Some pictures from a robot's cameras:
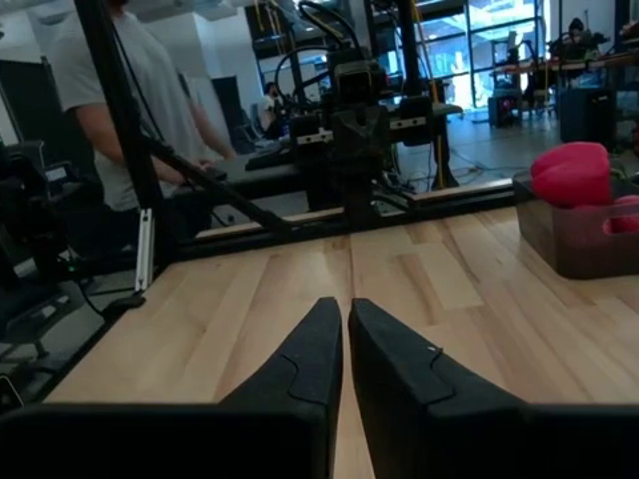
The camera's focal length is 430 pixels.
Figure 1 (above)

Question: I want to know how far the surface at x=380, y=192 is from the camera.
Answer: about 0.811 metres

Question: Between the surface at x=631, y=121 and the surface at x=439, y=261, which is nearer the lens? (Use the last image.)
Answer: the surface at x=439, y=261

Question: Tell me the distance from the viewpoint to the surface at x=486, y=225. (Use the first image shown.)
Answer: about 0.679 metres

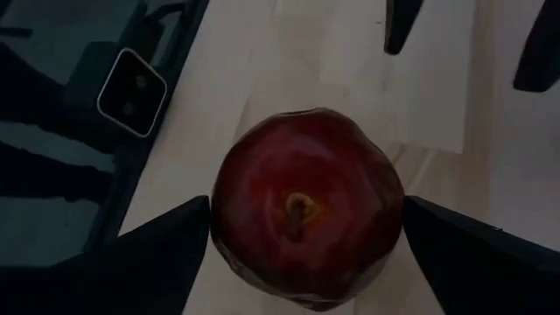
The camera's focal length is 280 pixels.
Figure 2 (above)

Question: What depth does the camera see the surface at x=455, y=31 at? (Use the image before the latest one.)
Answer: about 4.519 metres

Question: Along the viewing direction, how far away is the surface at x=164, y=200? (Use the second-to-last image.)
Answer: about 0.770 metres

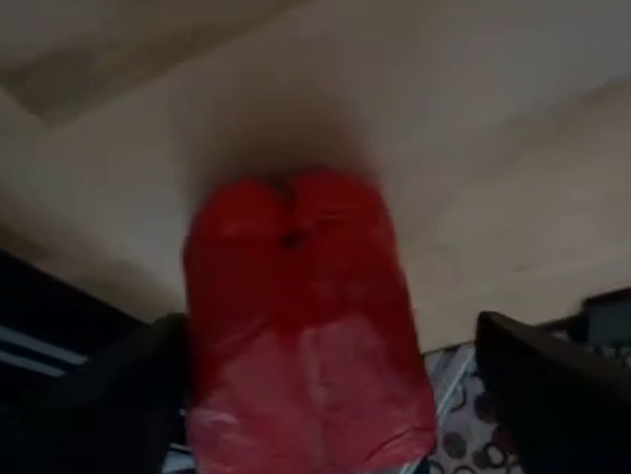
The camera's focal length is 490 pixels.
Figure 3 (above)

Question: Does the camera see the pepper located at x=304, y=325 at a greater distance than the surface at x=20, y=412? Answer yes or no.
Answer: yes

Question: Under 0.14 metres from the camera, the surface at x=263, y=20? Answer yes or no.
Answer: yes

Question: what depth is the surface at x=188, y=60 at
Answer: about 0.089 metres

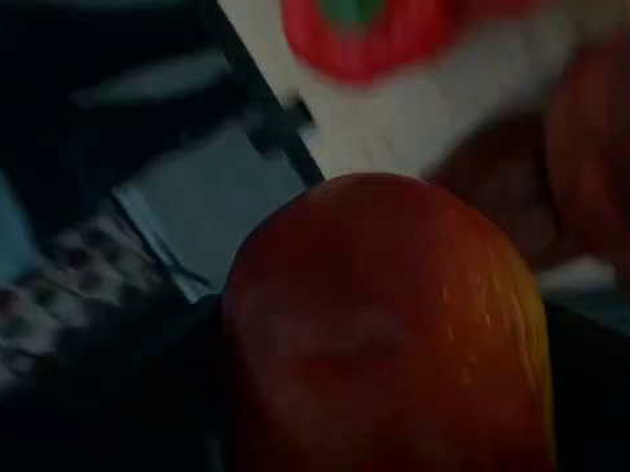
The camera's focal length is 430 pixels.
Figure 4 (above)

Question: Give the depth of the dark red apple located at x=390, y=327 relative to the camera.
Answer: about 0.075 metres

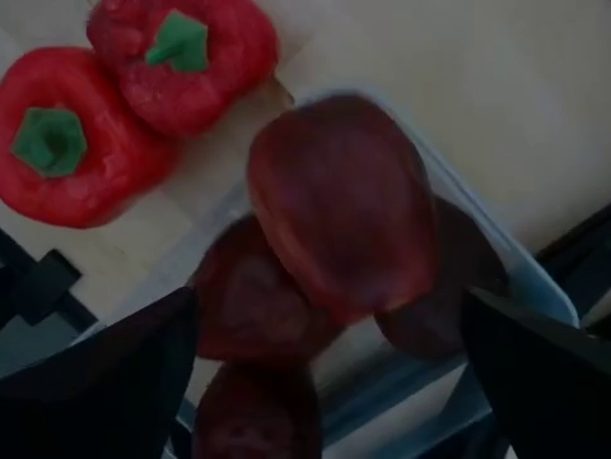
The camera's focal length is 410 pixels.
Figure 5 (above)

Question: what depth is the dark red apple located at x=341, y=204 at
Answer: about 0.132 metres

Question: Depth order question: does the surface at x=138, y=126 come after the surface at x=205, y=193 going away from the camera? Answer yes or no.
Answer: no

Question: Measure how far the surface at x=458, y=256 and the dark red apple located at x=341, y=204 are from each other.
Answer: about 0.062 metres

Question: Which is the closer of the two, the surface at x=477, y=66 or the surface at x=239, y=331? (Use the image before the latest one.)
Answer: the surface at x=239, y=331

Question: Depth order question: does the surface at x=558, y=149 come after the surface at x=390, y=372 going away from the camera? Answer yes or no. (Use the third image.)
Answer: yes

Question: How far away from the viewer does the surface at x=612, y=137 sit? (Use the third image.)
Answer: about 0.132 metres

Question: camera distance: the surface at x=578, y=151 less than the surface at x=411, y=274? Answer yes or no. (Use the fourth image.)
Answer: no

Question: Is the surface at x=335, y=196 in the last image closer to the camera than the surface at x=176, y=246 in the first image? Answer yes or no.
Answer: yes

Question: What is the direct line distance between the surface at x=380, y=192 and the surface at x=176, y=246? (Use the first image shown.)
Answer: about 0.392 metres

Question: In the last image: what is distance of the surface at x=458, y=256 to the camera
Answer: about 0.165 metres

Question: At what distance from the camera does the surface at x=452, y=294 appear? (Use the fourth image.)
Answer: about 0.076 metres

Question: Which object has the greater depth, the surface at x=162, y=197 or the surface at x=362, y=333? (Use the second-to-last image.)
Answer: the surface at x=162, y=197

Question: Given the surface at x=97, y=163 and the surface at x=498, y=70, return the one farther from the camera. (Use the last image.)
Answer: the surface at x=498, y=70

